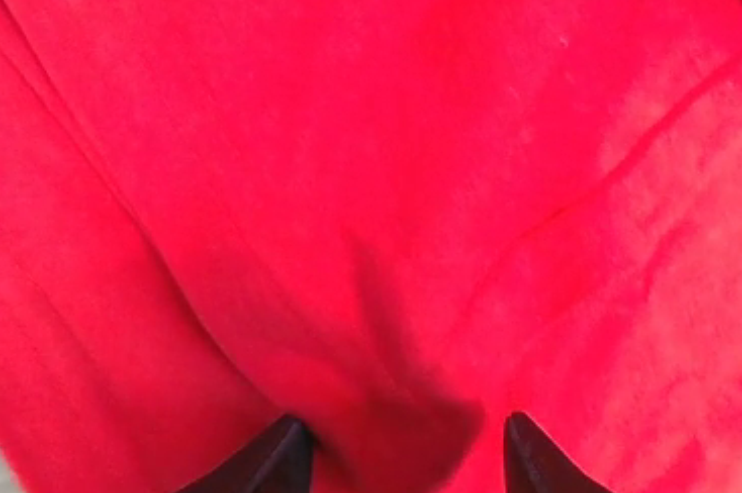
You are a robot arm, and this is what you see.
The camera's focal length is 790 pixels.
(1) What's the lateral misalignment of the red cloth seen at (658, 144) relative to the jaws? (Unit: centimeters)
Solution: right 5.0cm
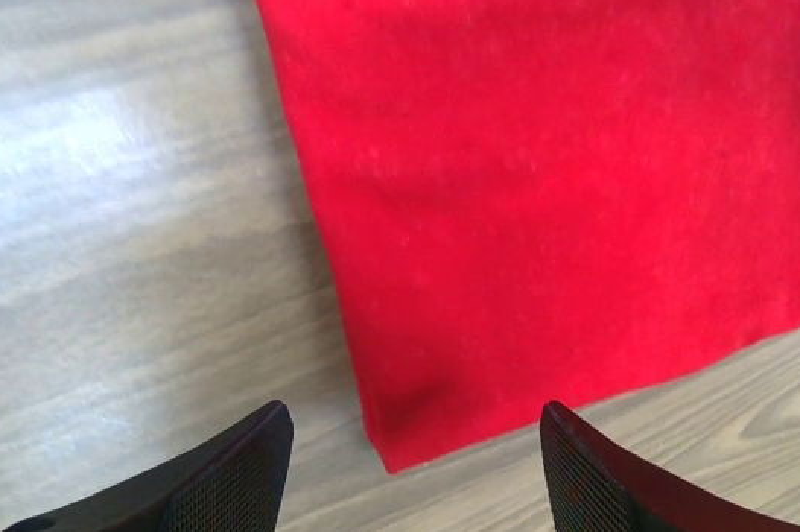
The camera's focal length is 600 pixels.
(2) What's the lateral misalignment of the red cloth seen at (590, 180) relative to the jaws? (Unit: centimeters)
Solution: right 5.1cm
